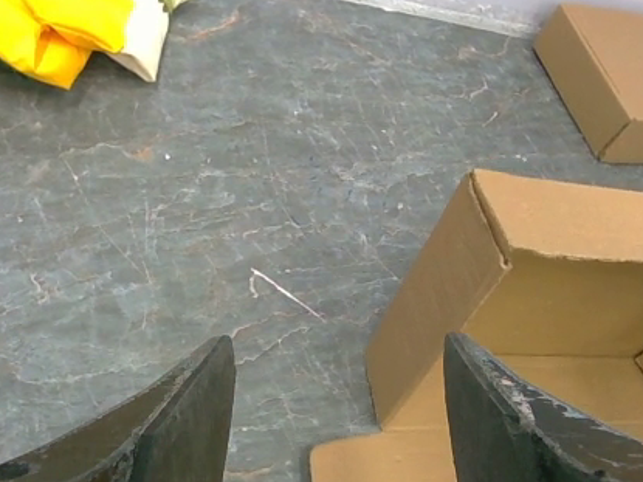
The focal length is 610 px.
Question: Which direction, left or right, aligns the end effector with the compact ready-made brown cardboard box at pixel column 605, row 293? Return JSON.
Answer: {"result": "right"}

Question: Tell me the along-axis distance from the gripper's tips to the compact ready-made brown cardboard box at pixel column 605, row 293. Use m. Return JSON.
Answer: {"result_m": 0.173}

